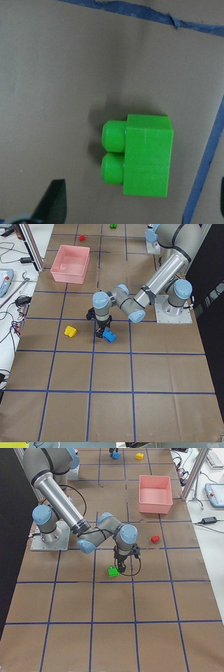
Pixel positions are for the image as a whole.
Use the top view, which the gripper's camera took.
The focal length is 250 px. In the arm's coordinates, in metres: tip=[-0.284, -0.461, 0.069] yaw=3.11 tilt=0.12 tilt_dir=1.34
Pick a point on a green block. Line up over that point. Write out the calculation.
Green block: pixel (141, 162)
Going straight down, the gripper lands at: (139, 154)
Gap right in the picture: about 0.002 m
Gap up in the picture: about -0.007 m
Picture right, in the arm's axes = (cos(yaw), sin(yaw)) = (cos(3.11), sin(3.11)) = (-1.000, 0.032)
Picture up, in the arm's axes = (-sin(yaw), cos(yaw)) = (-0.032, -1.000)
Move = gap right * picture right + gap up * picture up = 0.002 * (-1.000, 0.032) + (-0.007) * (-0.032, -1.000) = (-0.002, 0.007) m
Goal = tip + move = (-0.284, -0.461) + (-0.002, 0.007) = (-0.286, -0.454) m
Length of the move = sqrt((-0.002)^2 + 0.007^2) = 0.007 m
Lined up already (within 0.02 m)? 0.007 < 0.02, so yes
